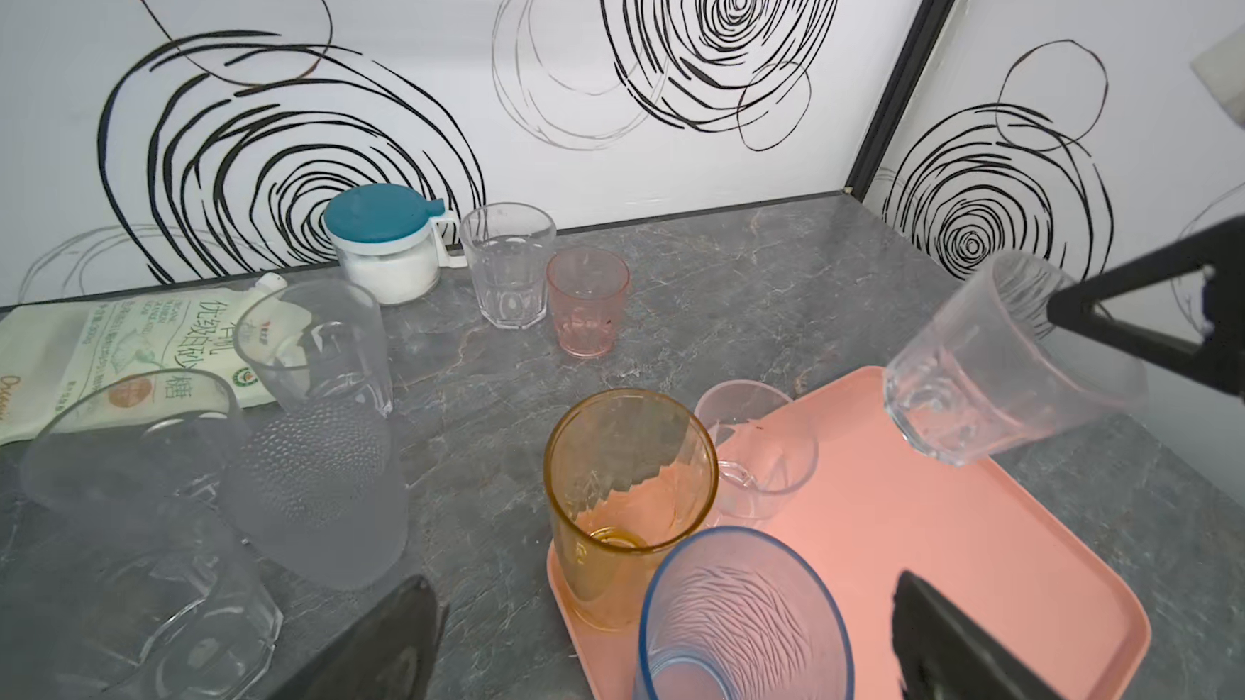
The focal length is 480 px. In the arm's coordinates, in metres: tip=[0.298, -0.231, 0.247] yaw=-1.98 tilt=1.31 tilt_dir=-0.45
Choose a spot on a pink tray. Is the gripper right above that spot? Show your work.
Pink tray: pixel (890, 510)
Going straight down, the gripper lands: below the image
Error right in the image ≈ 0.228 m
Error up in the image ≈ 0.159 m
Image right, in the arm's axes = (cos(yaw), sin(yaw)) = (cos(-1.98), sin(-1.98)) = (-0.398, -0.917)
Image up, in the arm's axes = (-sin(yaw), cos(yaw)) = (0.917, -0.398)
Move = error right * image right + error up * image up = 0.228 * (-0.398, -0.917) + 0.159 * (0.917, -0.398) = (0.055, -0.272) m
New position = tip + move = (0.298, -0.231) + (0.055, -0.272) = (0.353, -0.503) m
Length of the move = sqrt(0.055^2 + (-0.272)^2) = 0.278 m
Lined up (within 0.02 m)? 0.278 >= 0.02, so no
